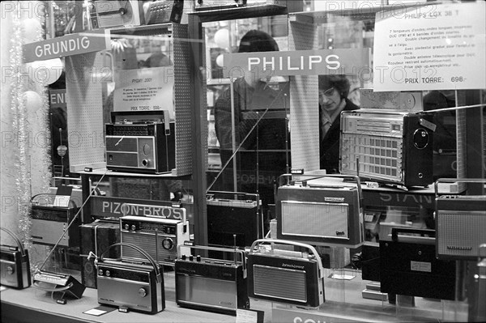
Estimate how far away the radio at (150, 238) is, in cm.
377.0
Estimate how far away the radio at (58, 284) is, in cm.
385.2
